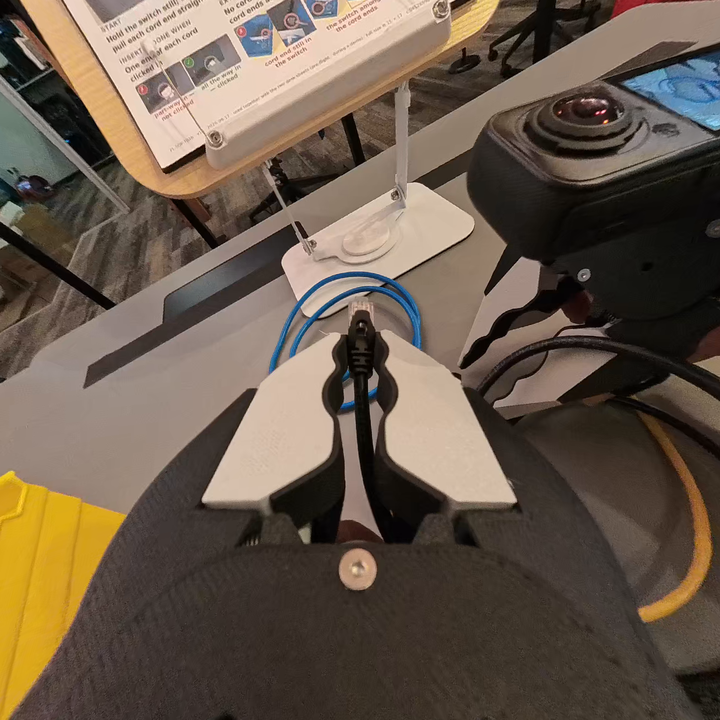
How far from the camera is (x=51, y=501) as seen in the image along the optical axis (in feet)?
0.723

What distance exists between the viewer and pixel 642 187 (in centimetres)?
7.1

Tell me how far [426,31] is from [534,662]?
13.26 inches

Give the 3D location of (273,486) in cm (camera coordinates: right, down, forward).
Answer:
(-1.9, 2.7, 6.6)

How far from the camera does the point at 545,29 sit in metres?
1.755

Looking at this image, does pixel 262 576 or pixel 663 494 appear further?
pixel 663 494

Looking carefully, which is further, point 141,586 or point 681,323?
point 681,323

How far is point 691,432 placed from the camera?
17.9 centimetres

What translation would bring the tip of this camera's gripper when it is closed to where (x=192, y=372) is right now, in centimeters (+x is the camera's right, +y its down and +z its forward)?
(-20.6, 2.5, 22.7)

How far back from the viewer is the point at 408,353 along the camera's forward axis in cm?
11.0

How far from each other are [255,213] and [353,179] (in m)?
1.722

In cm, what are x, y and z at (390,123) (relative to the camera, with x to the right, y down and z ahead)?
(23.4, -180.5, 231.0)

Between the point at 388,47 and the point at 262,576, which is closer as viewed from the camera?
the point at 262,576

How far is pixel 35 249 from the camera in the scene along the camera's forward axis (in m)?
1.279

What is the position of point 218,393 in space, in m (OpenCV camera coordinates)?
(-0.158, 0.037, 0.336)

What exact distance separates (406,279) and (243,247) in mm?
312

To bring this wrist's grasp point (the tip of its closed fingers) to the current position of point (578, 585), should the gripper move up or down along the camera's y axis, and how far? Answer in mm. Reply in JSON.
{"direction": "down", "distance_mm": 48}

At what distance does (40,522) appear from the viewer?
0.206 meters

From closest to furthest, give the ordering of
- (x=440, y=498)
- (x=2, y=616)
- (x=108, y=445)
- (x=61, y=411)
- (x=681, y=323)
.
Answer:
(x=440, y=498)
(x=681, y=323)
(x=2, y=616)
(x=108, y=445)
(x=61, y=411)

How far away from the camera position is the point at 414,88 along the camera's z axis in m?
2.552

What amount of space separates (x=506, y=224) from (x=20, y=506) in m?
0.318

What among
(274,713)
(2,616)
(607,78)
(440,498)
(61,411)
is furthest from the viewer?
(61,411)

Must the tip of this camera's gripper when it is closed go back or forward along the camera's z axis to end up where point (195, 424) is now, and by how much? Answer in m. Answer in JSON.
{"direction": "forward", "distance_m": 0.178}

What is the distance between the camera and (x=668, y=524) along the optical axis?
6.49 inches

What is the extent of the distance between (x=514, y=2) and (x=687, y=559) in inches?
181.59

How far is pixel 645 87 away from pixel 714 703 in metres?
0.239

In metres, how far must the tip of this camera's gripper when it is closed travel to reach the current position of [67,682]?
0.122
